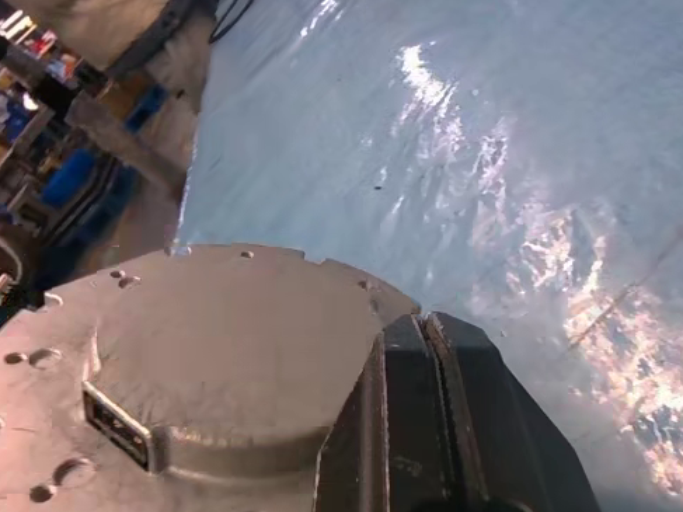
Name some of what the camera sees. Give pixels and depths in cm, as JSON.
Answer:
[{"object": "lid", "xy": [183, 382], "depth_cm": 10.0}]

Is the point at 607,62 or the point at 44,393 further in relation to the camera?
the point at 607,62

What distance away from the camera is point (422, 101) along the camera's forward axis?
0.286 metres

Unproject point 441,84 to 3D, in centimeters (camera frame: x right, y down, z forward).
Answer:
(5.1, -8.7, 28.2)

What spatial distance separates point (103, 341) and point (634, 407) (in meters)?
0.121

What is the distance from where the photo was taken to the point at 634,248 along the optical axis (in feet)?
0.507

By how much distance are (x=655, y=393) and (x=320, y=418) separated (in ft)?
0.286

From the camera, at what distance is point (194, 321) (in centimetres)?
11.5

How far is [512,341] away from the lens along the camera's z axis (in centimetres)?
16.6

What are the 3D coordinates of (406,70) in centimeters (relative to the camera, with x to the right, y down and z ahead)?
(3.7, -10.6, 31.7)

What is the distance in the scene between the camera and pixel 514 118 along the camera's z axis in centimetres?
22.6

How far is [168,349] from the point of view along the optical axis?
107mm

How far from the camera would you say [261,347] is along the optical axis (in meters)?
0.109

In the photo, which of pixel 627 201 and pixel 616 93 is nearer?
pixel 627 201

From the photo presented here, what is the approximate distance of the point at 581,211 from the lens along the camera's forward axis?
0.175 meters

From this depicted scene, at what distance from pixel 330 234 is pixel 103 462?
191 millimetres

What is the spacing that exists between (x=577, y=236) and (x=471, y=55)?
0.142 m

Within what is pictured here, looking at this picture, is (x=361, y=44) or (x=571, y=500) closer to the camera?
(x=571, y=500)
